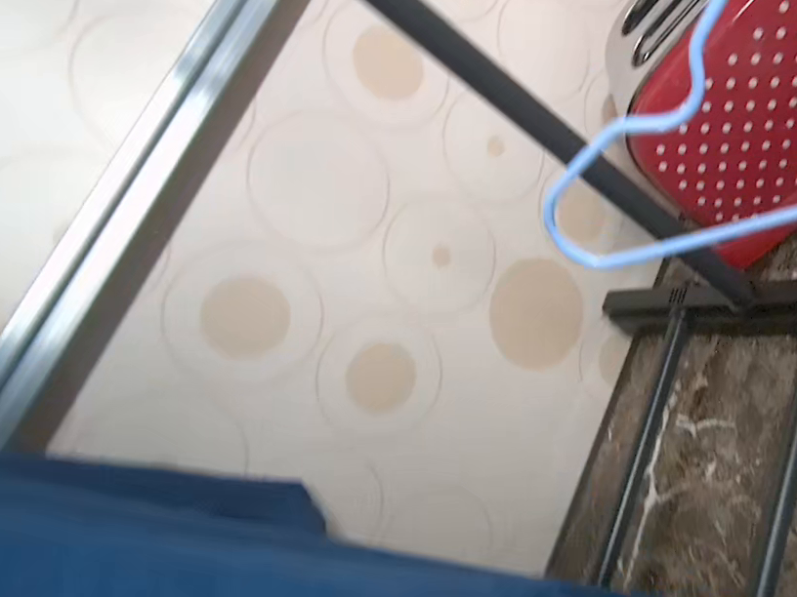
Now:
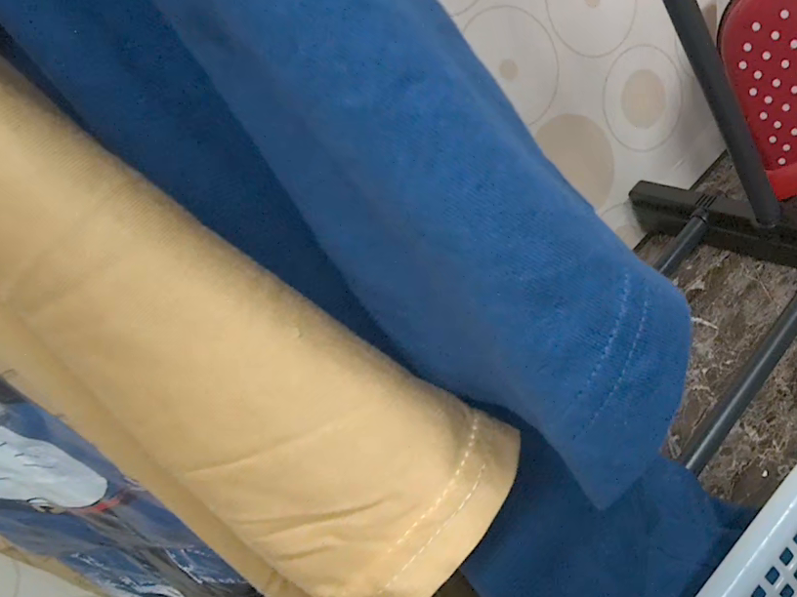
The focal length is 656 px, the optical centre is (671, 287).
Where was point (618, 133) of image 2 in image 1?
[569, 254]
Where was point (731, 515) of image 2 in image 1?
out of view
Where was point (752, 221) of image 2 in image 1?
[729, 306]
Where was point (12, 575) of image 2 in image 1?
out of view
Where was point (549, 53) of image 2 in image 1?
[475, 218]
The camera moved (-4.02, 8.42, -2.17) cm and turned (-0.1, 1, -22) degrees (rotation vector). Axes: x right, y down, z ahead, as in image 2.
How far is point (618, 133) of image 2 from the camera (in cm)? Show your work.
Same point in image 1: (569, 254)
Lens distortion: small, but non-square pixels can throw off triangulation
Depth by eye ≈ 70.5 cm
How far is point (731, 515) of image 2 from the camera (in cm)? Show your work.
Same point in image 1: out of view, so can't triangulate
Depth by eye ≈ 43.1 cm
